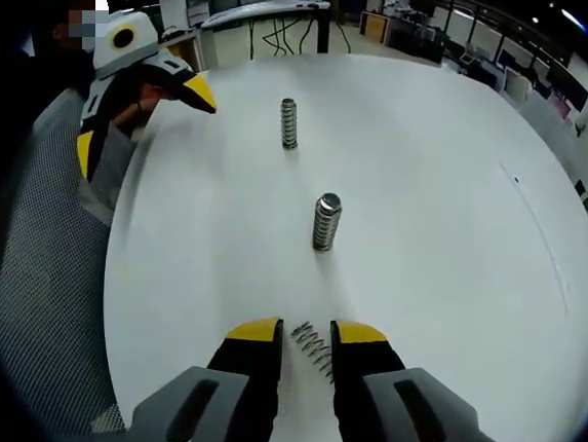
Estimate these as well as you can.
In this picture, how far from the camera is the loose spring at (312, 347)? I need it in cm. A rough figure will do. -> 13 centimeters
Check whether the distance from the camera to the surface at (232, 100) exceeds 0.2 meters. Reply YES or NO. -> YES
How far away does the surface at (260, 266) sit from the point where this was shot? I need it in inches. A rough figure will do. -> 6 inches
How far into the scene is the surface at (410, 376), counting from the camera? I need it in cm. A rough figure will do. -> 5 centimeters
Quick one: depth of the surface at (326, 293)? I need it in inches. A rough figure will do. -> 6 inches
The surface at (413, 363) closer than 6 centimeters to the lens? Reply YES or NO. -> NO
